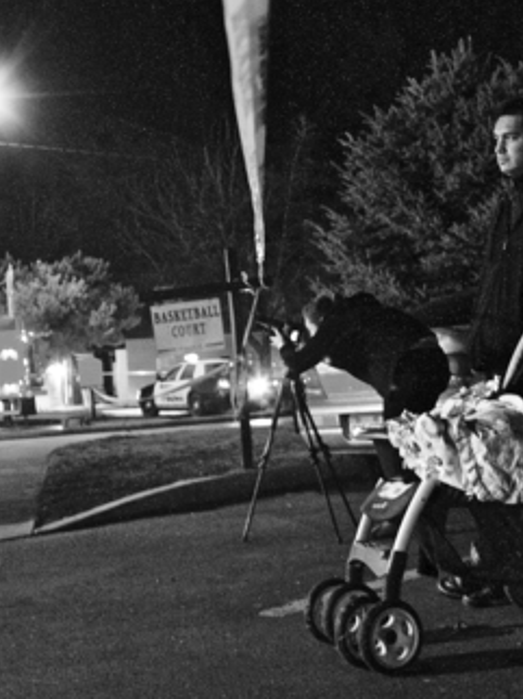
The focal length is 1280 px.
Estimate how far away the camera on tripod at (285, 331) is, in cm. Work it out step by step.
Edge pixels: (254, 325), (309, 335)
Actual size ≈ 31.2 cm
Size in pixels = √((309 - 254)² + (335 - 325)²) = 56 px
Depth = focal length · actual size / size in pixels = 1280 · 31.2 / 56 = 713.1 cm
